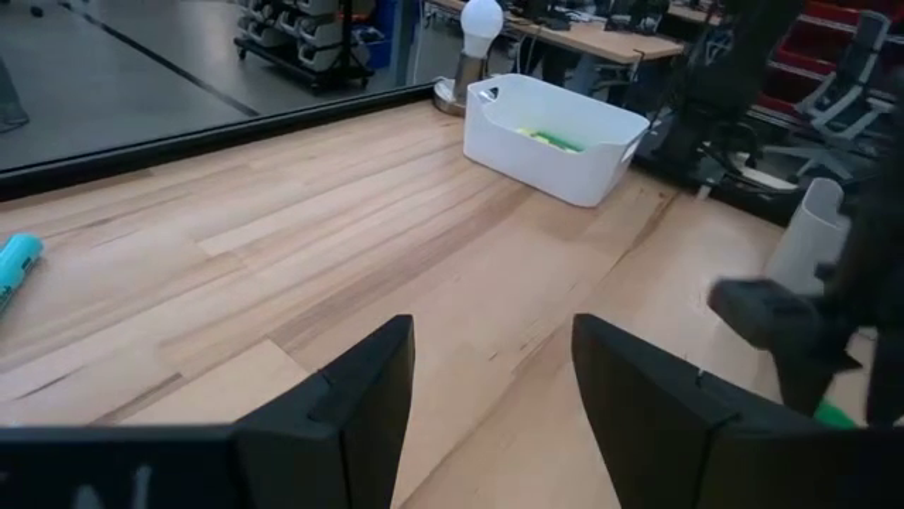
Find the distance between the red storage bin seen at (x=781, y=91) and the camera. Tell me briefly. Close to 3.507 metres.
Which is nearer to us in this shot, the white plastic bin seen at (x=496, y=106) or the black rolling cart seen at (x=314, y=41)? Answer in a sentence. It looks like the white plastic bin is nearer.
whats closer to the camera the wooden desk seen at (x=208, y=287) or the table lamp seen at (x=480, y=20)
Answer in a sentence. It looks like the wooden desk is nearer.
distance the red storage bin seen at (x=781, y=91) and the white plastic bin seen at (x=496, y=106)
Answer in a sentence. My estimate is 3.973 metres.
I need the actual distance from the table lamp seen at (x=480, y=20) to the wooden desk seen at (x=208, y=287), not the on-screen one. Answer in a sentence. My estimate is 0.499 metres.
